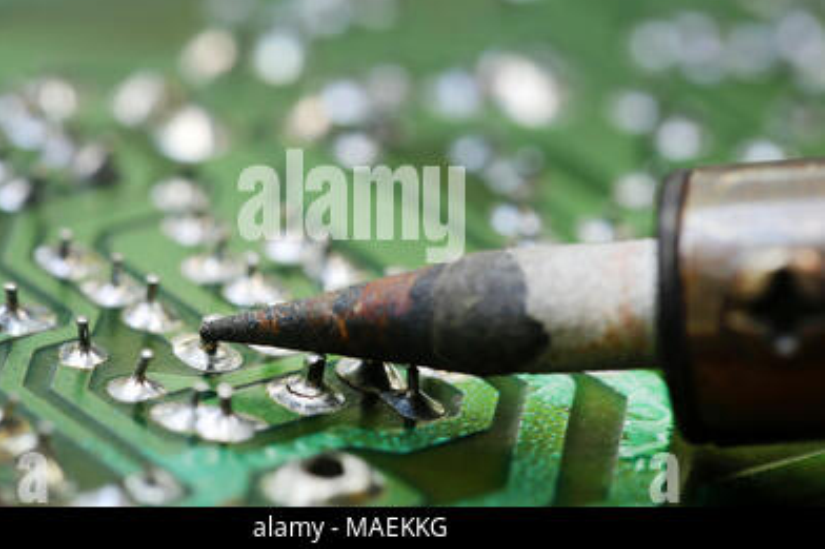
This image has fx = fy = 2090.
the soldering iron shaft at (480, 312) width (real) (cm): 0.4
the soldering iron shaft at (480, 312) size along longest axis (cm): 1.5
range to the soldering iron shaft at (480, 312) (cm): 6.9
